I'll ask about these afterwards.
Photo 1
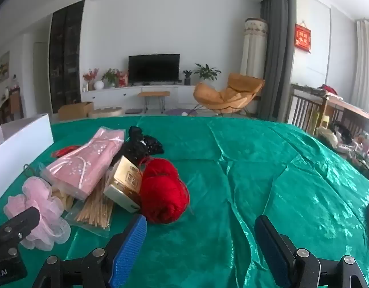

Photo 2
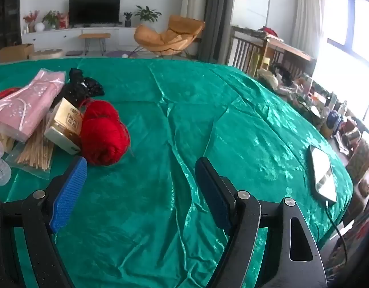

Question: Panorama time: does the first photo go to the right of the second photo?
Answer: no

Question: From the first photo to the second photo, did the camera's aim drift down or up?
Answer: down

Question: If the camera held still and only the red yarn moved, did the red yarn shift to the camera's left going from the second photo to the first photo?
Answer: no

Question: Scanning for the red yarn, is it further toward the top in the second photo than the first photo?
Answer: yes

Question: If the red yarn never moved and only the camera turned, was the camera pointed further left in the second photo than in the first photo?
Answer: no

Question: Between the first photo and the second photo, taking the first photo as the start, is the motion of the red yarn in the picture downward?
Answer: no

